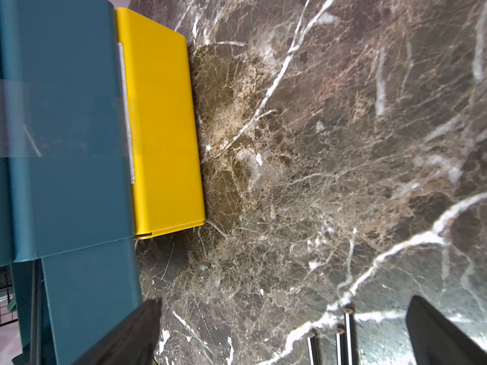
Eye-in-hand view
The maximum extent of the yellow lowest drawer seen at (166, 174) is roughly eight inches.
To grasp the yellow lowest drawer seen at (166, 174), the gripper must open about three inches.
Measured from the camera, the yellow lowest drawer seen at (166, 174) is nine inches away.
